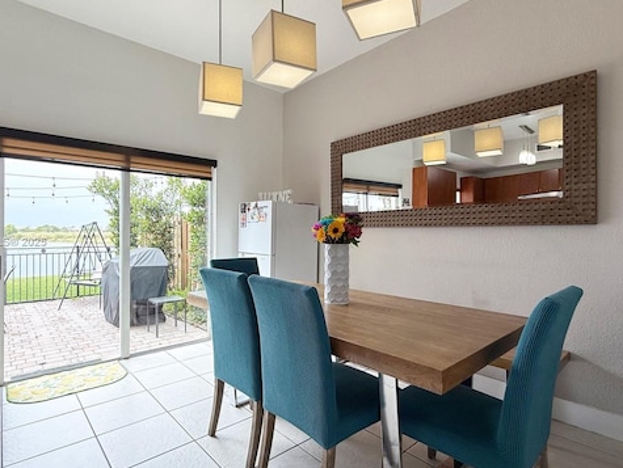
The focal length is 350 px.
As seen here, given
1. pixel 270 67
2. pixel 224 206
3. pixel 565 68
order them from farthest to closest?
pixel 224 206 → pixel 565 68 → pixel 270 67

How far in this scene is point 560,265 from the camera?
233 centimetres

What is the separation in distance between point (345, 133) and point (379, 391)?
281 cm

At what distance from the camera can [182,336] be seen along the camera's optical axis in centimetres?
379

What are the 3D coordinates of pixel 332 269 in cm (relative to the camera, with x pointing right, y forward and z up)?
(12, 215, -22)

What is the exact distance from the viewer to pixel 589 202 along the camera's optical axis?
2202 mm

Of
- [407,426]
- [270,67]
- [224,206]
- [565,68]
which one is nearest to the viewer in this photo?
[407,426]

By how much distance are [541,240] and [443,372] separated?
1781 mm

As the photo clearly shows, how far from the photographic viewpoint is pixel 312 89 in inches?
161

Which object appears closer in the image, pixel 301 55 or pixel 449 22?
pixel 301 55

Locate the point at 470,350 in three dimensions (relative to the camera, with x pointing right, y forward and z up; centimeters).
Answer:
(57, 128, -43)

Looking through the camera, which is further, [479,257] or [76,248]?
[76,248]

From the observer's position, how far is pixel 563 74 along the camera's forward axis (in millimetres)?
2334

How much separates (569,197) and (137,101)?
359 cm

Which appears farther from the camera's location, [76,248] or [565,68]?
[76,248]

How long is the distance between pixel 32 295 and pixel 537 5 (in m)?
4.57

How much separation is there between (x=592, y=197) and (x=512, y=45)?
120cm

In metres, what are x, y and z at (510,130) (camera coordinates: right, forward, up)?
(1.41, 2.56, 0.73)

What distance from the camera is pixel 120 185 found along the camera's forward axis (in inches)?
128

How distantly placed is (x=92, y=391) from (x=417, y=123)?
3401 millimetres

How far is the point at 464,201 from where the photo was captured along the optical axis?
2.78 metres

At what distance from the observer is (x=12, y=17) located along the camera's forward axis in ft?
8.70

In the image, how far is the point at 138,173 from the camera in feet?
11.1
